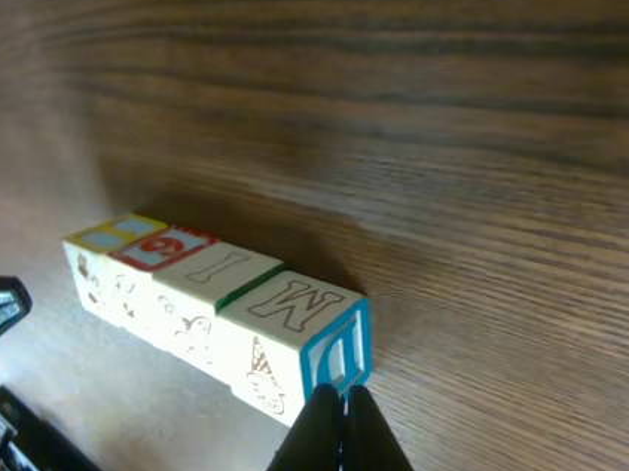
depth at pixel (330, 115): 12.1 centimeters
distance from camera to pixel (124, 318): 17.1 centimeters
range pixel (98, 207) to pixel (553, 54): 20.2 centimeters
